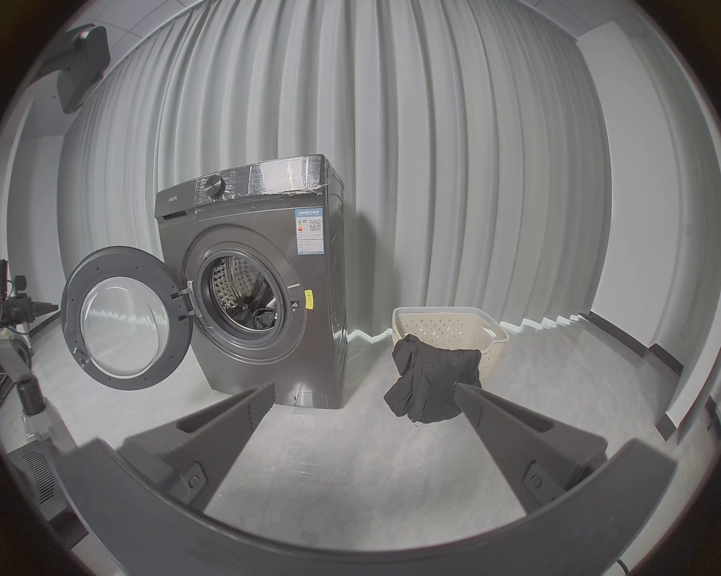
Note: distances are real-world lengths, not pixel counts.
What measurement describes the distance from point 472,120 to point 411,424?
147.7 centimetres

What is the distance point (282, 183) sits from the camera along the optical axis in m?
0.408

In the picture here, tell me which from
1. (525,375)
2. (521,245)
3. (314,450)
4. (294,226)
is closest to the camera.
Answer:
(294,226)

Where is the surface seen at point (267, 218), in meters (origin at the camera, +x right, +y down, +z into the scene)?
(-0.232, -0.172, 0.442)

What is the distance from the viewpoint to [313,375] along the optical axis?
2.008ft

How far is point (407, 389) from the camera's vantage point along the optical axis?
542 millimetres

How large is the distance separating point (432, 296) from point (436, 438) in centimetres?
76.3

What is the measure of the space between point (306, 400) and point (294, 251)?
0.552 m

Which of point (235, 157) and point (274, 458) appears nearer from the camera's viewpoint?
point (274, 458)

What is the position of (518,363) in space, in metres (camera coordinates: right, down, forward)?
(0.876, 0.423, 0.861)

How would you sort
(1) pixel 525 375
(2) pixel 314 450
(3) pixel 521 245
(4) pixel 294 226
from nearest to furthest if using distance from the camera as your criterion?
1. (4) pixel 294 226
2. (2) pixel 314 450
3. (1) pixel 525 375
4. (3) pixel 521 245

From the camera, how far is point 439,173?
89.8cm

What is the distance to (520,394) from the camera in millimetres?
666

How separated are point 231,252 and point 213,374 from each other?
55.5 cm

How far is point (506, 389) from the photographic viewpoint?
2.332ft

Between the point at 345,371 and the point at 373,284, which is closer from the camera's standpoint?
the point at 345,371

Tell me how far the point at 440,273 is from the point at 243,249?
968 millimetres

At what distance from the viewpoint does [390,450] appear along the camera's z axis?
1.729ft

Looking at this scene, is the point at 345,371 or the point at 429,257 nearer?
the point at 345,371

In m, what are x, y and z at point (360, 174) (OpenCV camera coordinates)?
(0.000, -0.575, 0.913)

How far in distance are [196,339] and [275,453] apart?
0.501 metres

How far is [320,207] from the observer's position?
0.435m

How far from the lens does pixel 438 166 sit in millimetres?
883
